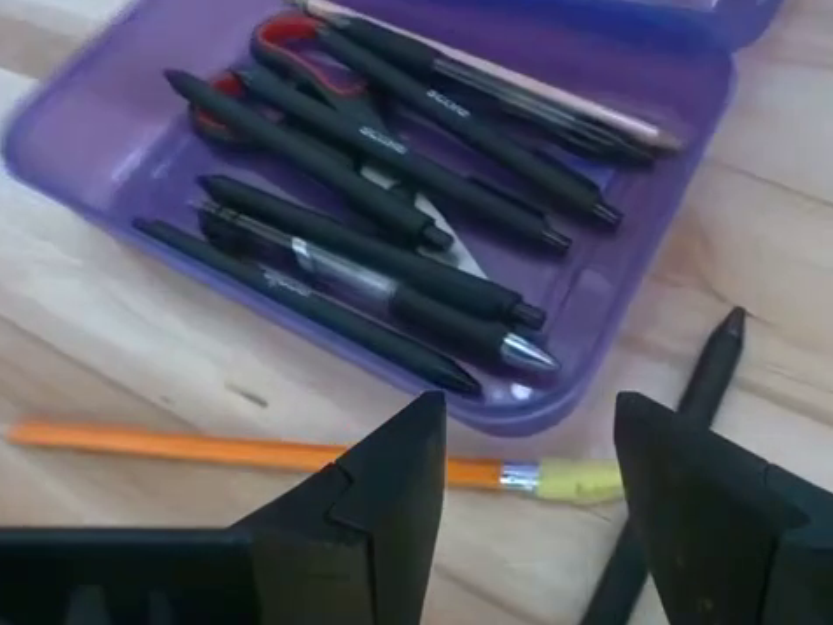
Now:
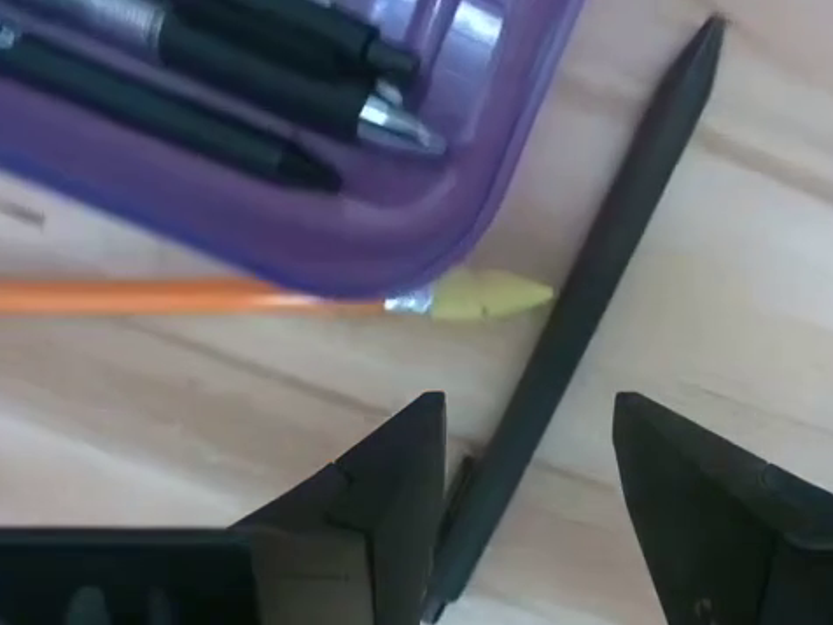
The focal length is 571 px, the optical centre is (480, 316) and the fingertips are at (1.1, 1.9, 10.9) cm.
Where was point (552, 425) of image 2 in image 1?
[632, 616]
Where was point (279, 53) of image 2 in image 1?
[460, 304]
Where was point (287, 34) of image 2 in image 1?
[468, 294]
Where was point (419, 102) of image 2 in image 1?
[540, 343]
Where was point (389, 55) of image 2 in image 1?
[526, 309]
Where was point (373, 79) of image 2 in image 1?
[513, 324]
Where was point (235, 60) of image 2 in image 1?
[433, 307]
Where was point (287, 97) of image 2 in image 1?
[459, 329]
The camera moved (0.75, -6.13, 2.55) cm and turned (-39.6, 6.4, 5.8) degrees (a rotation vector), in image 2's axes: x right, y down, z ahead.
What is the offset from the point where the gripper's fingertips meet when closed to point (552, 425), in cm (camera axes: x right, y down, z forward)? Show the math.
Match in image 1: (632, 616)
Lens distortion: small
Corrected for the turn = (632, 616) rotated by (39.6, -6.4, -5.8) degrees = (560, 183)
Shift in y = 183 - 425 = -242 px
Pixels from centre = 183 - 316 = -133 px
Depth = (focal length * move down - pixels from centre * move ahead) / shift = (571 * (-6.13) - (-133) * 2.55) / (-242) = (-3500.23 - (-339.15)) / (-242) = -3161.08 / (-242) = 13.1 cm
Right of the camera = (x - centre x) * depth / focal length = (552 - 480) * 13.1 / 571 = 1.7 cm
Down from the camera = (y - centre y) * depth / focal length = (425 - 316) * 13.1 / 571 = 2.5 cm
Offset = (right, down, depth) - fingertips = (1.7, 2.5, 13.1) - (1.1, 1.9, 10.9) = (0.6, 0.6, 2.2) cm
Between the fingers? no
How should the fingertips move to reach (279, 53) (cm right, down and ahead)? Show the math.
Match in image 1: (460, 304)
Lens distortion: small
Corrected for the turn = (460, 304) rotated by (39.6, -6.4, -5.8) degrees = (349, -173)
Shift in y = -173 - 53 = -226 px
Pixels from centre = -173 - 316 = -489 px
Depth = (focal length * move down - pixels from centre * move ahead) / shift = (571 * (-6.13) - (-489) * 2.55) / (-226) = (-3500.23 - (-1246.95)) / (-226) = -2253.28 / (-226) = 10.0 cm
Right of the camera = (x - centre x) * depth / focal length = (279 - 480) * 10.0 / 571 = -3.5 cm
Down from the camera = (y - centre y) * depth / focal length = (53 - 316) * 10.0 / 571 = -4.6 cm
Offset = (right, down, depth) - fingertips = (-3.5, -4.6, 10.0) - (1.1, 1.9, 10.9) = (-4.6, -6.5, -0.9) cm
Between the fingers? no
